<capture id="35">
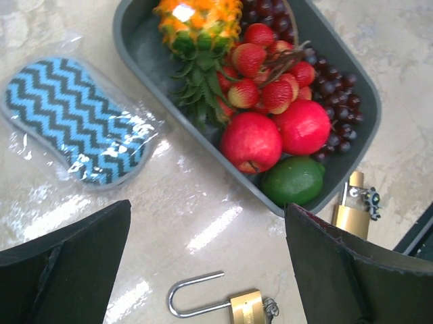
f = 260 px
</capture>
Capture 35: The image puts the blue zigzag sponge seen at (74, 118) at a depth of 26.6 cm.
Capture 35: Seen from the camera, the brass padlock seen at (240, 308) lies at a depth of 35.2 cm.
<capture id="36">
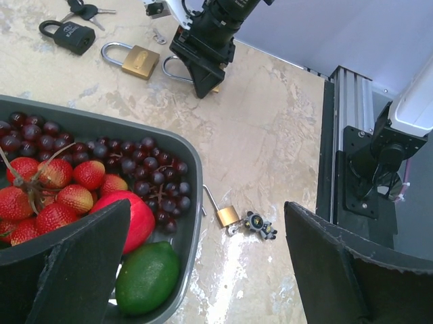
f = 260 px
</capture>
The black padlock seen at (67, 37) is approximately 5.0 cm in width.
